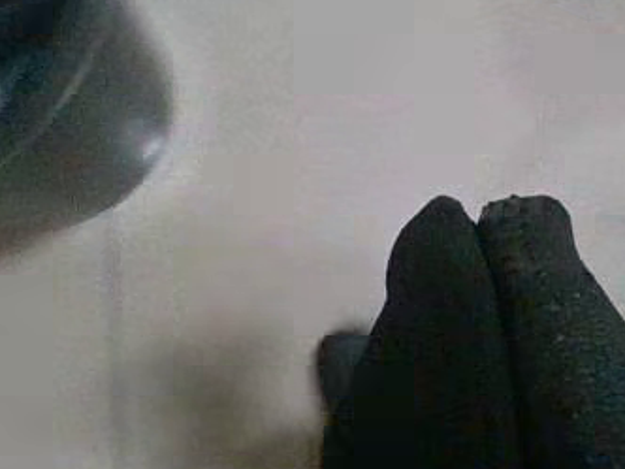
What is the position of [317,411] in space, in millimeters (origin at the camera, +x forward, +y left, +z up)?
(630, -5, -142)

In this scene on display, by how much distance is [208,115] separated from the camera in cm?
65.6

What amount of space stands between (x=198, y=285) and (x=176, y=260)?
0.090ft

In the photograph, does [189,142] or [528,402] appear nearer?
[528,402]

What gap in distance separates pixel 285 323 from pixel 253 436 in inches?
3.62

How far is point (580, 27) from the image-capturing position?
0.648 meters

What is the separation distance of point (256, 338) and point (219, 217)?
0.340 ft

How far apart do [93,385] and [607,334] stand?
24.31 inches

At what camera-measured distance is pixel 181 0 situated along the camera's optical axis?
0.665 metres

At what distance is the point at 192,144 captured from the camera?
0.654m

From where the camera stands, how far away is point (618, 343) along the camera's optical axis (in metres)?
0.065

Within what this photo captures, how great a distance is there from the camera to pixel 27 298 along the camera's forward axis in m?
0.651

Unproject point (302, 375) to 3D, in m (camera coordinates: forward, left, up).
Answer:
(0.633, 0.007, -0.113)

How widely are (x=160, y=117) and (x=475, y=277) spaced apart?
0.597 m

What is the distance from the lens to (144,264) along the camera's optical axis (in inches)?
25.50

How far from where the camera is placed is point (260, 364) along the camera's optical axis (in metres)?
0.636

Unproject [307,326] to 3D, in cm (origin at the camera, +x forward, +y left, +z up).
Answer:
(63.6, 0.2, -7.4)

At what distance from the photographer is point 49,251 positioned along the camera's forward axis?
0.653 metres

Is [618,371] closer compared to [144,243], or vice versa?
[618,371]

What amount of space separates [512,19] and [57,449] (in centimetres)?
51.8
